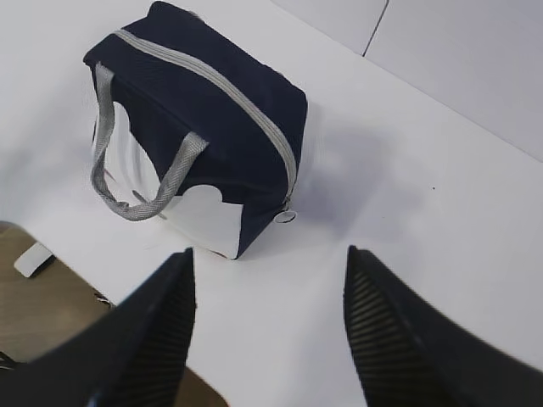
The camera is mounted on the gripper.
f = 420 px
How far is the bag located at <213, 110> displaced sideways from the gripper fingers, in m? Left 0.043 metres.
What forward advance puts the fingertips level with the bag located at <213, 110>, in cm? 25.4 centimetres.
